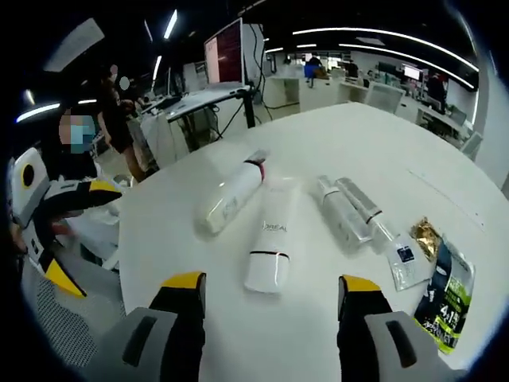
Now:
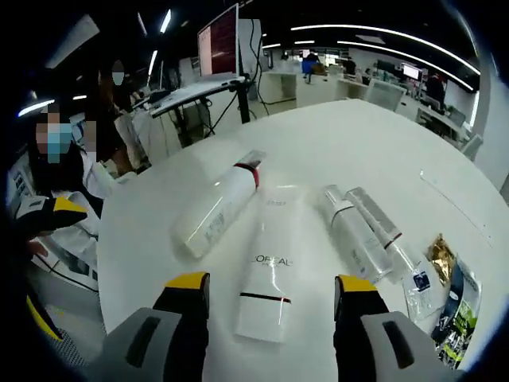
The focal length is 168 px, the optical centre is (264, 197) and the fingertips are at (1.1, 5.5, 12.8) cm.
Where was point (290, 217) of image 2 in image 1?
[288, 201]
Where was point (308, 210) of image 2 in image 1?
[304, 196]
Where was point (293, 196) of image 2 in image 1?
[291, 186]
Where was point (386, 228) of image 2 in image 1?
[367, 206]
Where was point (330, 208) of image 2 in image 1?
[321, 194]
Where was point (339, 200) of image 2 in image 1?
[328, 187]
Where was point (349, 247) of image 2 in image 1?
[336, 221]
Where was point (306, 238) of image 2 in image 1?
[302, 217]
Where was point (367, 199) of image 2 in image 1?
[352, 186]
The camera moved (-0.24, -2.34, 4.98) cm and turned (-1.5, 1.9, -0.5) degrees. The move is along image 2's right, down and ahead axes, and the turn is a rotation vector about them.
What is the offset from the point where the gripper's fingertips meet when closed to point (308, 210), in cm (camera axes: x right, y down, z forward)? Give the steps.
Same point in image 1: (304, 196)
Lens distortion: small
Corrected for the turn = (304, 196) rotated by (1.5, -1.9, 0.5) degrees = (298, 192)
Disparity in y = 192 - 210 = -18 px
Pixels from centre = 192 - 197 = -5 px
Depth = (focal length * move down - pixels from centre * move ahead) / disparity = (168 * (-2.34) - (-5) * 4.98) / (-18) = (-393.12 - (-24.9)) / (-18) = -368.22 / (-18) = 20.5 cm
Right of the camera ~ 5.5 cm
Down from the camera ~ 1.6 cm
Offset = (right, down, depth) - fingertips = (5.5, 1.6, 20.5) - (1.1, 5.5, 12.8) = (4.4, -3.9, 7.7) cm
Between the fingers? no
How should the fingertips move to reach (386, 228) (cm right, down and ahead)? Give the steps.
Same point in image 1: (367, 206)
Lens distortion: too large to triangulate
Estimated depth ~ 14.0 cm
Right of the camera ~ 12.8 cm
Down from the camera ~ 3.2 cm
Offset = (right, down, depth) - fingertips = (12.8, 3.2, 14.0) - (1.1, 5.5, 12.8) = (11.7, -2.3, 1.2) cm
Between the fingers? no
